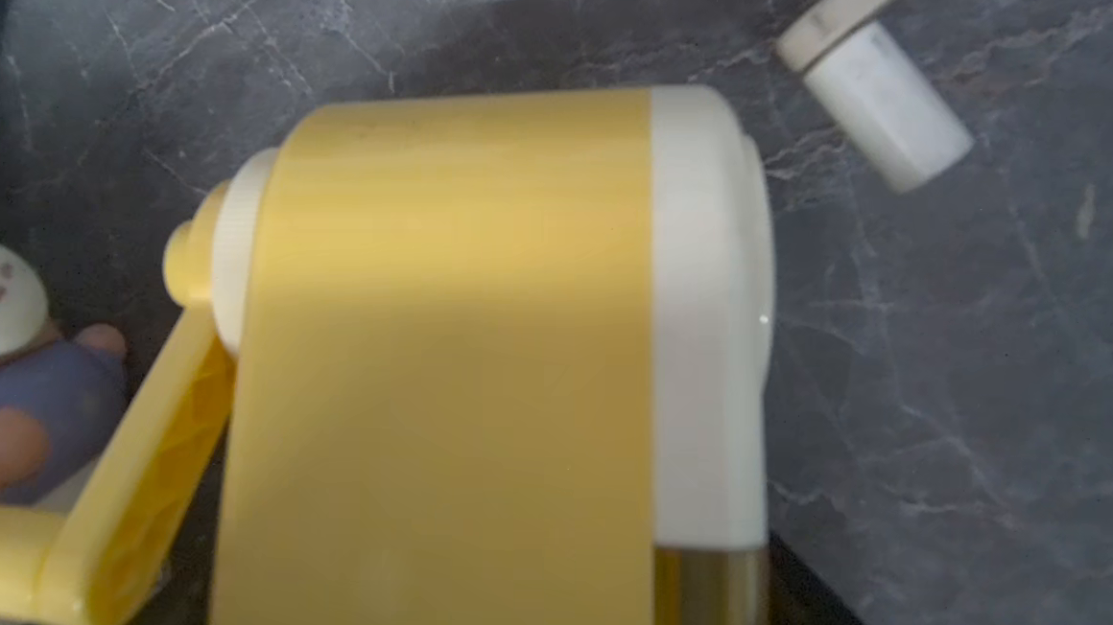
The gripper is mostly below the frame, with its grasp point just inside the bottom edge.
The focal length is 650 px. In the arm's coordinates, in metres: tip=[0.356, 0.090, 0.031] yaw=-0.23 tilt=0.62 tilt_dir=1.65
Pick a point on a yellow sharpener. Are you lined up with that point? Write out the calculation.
Yellow sharpener: pixel (448, 407)
Spot straight below the gripper: (503, 589)
Offset right in the image ~ 0.000 m
Offset up in the image ~ 0.029 m
Image right, in the arm's axes = (cos(yaw), sin(yaw)) = (cos(-0.23), sin(-0.23)) = (0.974, -0.228)
Image up, in the arm's axes = (-sin(yaw), cos(yaw)) = (0.228, 0.974)
Move = offset right * image right + offset up * image up = 0.000 * (0.974, -0.228) + 0.029 * (0.228, 0.974) = (0.007, 0.028) m
New position = tip + move = (0.356, 0.090) + (0.007, 0.028) = (0.363, 0.118) m
Length of the move = sqrt(0.007**2 + 0.028**2) = 0.029 m
Lined up (within 0.02 m)? 0.029 >= 0.02, so no
